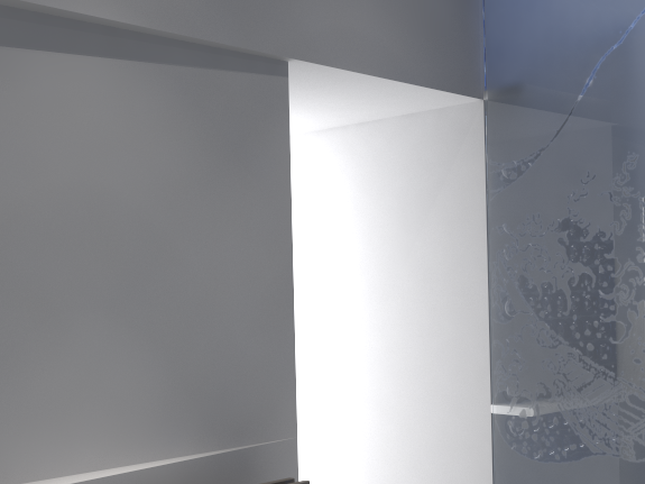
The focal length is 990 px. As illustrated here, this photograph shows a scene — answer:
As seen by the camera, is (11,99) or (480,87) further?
(480,87)

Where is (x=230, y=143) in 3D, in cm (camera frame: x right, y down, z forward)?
(-25, -27, 277)

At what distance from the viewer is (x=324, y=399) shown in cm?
417

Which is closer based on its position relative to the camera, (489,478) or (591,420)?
(591,420)

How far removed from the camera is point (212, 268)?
8.87 ft

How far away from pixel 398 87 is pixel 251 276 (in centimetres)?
94

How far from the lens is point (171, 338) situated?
8.51 feet

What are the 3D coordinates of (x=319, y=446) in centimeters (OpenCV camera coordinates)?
(-1, 87, 419)

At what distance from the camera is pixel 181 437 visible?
8.53 ft

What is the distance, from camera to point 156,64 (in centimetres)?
261

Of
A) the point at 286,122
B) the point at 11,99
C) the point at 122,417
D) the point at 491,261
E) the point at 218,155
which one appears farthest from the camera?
the point at 491,261

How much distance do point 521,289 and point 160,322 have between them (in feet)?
4.66

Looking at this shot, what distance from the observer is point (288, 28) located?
9.55 ft

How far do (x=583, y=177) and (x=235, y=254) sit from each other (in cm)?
125

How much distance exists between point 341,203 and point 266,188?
1287mm

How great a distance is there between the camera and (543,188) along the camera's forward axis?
3405mm

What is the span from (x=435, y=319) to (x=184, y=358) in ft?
4.54

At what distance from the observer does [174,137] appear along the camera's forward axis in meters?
2.64

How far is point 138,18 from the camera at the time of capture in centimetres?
252

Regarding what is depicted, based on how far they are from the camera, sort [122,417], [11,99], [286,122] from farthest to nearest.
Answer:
[286,122], [122,417], [11,99]

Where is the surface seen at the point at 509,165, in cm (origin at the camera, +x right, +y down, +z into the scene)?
(66, -27, 350)

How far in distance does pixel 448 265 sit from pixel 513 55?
79 centimetres
